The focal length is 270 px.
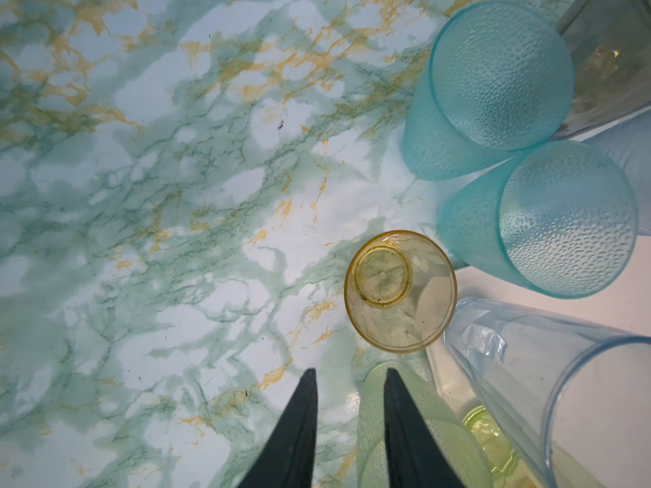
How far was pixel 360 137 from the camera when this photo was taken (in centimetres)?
25.0

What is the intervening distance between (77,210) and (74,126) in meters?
0.070

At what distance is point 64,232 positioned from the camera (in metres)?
0.262

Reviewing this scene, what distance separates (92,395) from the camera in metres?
0.264

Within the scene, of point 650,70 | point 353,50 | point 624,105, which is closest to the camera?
point 650,70

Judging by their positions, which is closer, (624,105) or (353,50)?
(624,105)

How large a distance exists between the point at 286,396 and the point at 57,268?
227 millimetres

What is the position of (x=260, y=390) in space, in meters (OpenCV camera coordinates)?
(-0.056, 0.121, 0.259)

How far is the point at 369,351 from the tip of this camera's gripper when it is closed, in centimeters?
16.8

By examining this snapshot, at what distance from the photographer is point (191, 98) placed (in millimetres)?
255

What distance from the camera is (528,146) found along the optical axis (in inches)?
5.17

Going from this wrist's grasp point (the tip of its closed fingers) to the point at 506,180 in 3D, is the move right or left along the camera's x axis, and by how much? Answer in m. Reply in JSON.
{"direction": "right", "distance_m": 0.088}

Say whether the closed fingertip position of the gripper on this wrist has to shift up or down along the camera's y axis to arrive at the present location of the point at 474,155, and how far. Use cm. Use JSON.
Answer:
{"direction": "up", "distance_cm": 9.2}

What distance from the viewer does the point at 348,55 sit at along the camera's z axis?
248mm

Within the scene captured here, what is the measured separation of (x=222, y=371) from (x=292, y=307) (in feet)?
0.266

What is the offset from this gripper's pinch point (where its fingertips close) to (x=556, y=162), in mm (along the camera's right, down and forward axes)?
(116, -86, 36)

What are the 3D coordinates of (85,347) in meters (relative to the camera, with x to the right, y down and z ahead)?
(-0.206, 0.082, 0.264)

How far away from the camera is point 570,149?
0.434ft

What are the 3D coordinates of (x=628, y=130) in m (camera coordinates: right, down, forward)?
(0.185, -0.064, 0.146)

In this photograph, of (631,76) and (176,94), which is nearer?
(631,76)

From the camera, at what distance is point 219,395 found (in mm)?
260

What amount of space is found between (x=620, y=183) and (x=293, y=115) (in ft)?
0.779

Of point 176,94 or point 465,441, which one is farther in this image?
point 176,94

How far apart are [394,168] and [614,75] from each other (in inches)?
5.98

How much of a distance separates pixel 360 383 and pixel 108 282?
24.0 centimetres

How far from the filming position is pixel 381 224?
251 millimetres

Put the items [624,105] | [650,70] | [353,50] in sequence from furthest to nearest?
1. [353,50]
2. [624,105]
3. [650,70]
